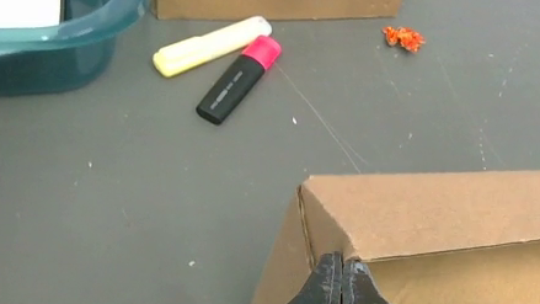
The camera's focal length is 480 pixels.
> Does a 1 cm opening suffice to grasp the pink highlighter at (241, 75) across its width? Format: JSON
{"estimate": false}
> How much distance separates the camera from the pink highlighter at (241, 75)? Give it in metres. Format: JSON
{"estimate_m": 0.416}
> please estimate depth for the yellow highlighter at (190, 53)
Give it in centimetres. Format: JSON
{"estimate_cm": 41.1}
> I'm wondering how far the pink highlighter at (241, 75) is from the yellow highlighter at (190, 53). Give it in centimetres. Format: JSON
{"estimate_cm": 4.7}
